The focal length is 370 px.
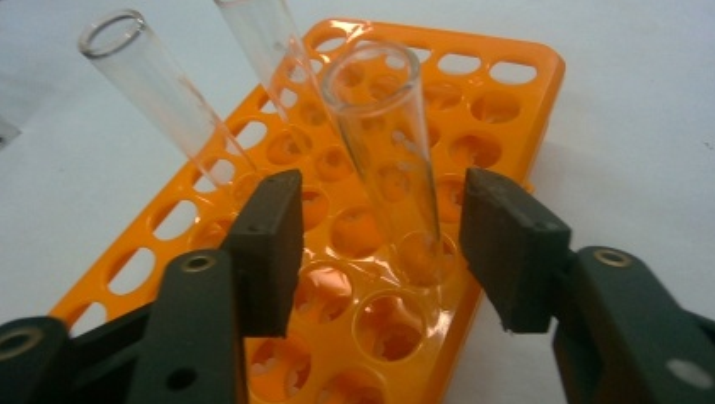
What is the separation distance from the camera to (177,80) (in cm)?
9.1

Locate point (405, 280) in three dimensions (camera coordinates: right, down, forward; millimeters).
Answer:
(14, 23, 106)

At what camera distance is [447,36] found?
166mm

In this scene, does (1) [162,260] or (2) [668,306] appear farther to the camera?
(1) [162,260]

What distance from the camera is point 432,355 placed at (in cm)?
9.4

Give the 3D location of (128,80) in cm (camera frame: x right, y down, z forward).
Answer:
(-5.2, -2.8, 8.3)

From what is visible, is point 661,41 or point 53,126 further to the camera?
point 53,126

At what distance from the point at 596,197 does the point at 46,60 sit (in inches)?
17.81

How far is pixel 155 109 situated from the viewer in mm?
91

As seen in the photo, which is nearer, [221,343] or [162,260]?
[221,343]

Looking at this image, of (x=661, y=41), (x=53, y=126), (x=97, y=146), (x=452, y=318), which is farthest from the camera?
(x=53, y=126)

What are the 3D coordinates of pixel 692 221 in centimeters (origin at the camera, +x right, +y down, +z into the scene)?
(13.5, 0.8, 14.9)

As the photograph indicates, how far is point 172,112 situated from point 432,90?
0.328ft

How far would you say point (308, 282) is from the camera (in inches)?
4.45

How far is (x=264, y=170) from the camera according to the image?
0.141m

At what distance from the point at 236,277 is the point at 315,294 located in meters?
0.044

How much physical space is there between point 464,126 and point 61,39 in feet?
1.375

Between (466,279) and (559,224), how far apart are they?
3.9 cm

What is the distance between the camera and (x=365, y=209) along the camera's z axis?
123 mm

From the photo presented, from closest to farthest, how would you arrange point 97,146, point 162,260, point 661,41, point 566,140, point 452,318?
point 452,318, point 162,260, point 566,140, point 661,41, point 97,146

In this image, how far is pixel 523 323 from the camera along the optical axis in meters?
0.076

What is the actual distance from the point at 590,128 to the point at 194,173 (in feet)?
0.611

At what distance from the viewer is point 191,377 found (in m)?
0.048
